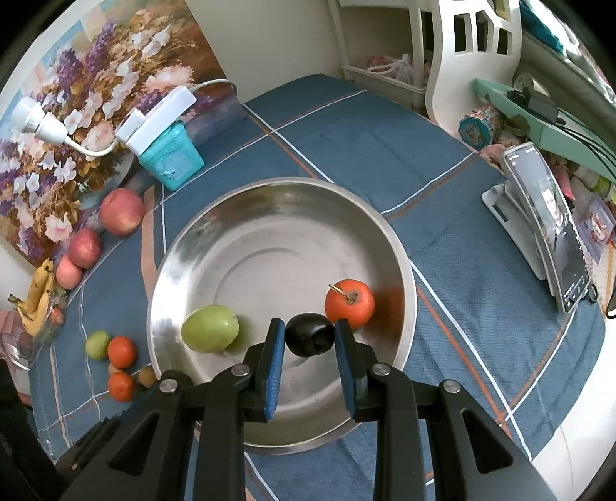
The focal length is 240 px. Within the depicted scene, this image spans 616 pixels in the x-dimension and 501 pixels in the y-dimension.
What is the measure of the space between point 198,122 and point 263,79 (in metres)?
0.179

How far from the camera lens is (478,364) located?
0.450ft

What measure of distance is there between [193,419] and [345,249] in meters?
0.173

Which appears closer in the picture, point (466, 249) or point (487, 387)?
point (487, 387)

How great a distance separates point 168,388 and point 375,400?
6.8 cm

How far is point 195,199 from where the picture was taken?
0.936 feet

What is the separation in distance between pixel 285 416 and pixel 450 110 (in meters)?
0.431

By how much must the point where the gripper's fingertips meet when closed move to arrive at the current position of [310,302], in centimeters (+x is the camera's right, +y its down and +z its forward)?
(0.1, -0.5, 6.6)

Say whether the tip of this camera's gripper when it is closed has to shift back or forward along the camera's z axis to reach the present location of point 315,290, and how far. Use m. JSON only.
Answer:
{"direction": "forward", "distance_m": 0.069}

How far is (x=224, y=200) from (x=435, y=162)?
9.44 inches

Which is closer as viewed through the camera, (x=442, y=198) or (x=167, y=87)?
(x=442, y=198)

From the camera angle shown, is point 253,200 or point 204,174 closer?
point 253,200

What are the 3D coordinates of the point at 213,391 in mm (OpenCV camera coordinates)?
(-30, 41, 63)

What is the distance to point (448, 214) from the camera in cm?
19.7

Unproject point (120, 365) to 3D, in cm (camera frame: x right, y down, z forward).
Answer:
(-21.4, 11.6, 18.8)

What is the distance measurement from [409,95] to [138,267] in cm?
51.7

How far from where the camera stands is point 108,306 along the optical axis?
251 mm

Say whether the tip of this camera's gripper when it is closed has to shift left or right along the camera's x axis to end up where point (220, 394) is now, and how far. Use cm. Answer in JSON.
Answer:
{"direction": "left", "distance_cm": 2.8}

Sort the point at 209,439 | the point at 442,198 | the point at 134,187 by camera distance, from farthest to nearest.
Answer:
the point at 134,187, the point at 442,198, the point at 209,439

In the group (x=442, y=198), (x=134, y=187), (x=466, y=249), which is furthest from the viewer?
(x=134, y=187)

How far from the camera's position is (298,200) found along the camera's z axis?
0.720 feet

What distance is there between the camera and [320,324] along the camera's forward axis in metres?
0.113

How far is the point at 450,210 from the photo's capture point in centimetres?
19.9

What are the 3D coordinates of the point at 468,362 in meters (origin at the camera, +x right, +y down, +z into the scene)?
(0.126, 0.076, 0.140)

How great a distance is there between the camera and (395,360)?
0.130 meters

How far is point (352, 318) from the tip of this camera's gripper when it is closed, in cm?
3.9

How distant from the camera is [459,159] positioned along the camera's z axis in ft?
0.728
